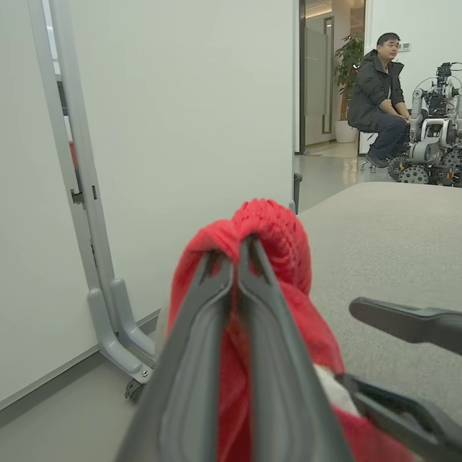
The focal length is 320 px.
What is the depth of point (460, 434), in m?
0.084
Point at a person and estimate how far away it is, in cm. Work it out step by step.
Position in the image: (377, 96)
Endpoints: (369, 52), (385, 166)
Apparent span = sqrt((385 - 369)**2 + (166 - 52)**2) = 115 px
True span ~ 106.4 cm
Distance = focal length * true span / apparent span = 320 * 106.4 / 115 = 296.1 cm
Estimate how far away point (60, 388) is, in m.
0.790
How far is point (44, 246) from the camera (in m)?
0.704
